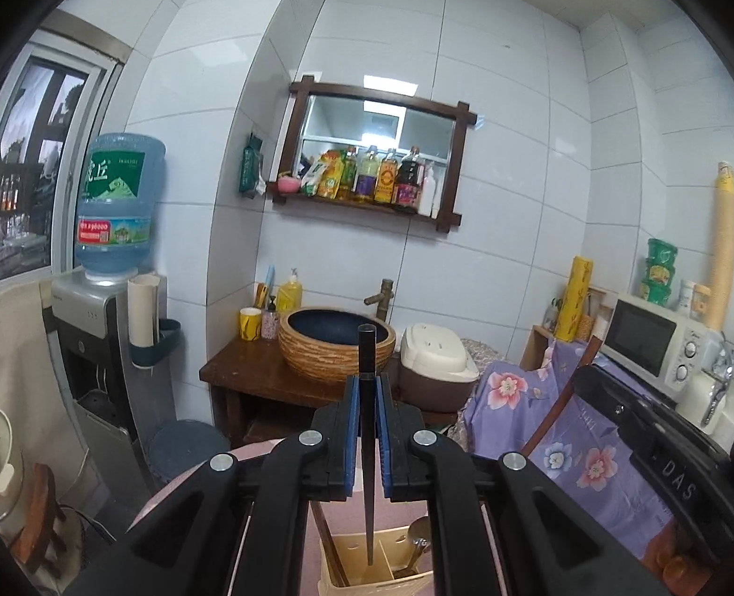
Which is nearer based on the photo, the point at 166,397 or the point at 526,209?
the point at 166,397

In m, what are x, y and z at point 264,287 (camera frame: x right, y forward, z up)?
(-0.407, 1.098, 0.042)

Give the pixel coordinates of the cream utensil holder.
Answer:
[376, 578]

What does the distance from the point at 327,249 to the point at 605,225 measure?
1268 mm

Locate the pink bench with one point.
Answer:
(253, 451)

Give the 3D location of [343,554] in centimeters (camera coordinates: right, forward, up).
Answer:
(-2.7, 23.5, -29.8)

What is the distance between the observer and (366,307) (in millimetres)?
1183

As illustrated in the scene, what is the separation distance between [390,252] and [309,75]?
85.6 cm

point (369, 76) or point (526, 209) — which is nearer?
point (369, 76)

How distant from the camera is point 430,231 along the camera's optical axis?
1.123 m

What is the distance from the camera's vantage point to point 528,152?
1.033m

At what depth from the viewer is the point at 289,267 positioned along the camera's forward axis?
1.148 meters

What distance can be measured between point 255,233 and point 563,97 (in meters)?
1.652

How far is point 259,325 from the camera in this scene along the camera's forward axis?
1.039 metres

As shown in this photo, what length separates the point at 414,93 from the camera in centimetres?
98.5

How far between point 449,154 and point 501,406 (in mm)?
950

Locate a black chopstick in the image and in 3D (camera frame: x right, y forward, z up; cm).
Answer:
(367, 369), at (0.0, 11.6, -2.9)

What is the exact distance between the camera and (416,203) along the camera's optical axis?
39.19 inches

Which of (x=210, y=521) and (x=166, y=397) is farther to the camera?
(x=166, y=397)

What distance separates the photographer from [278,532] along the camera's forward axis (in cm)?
4.2
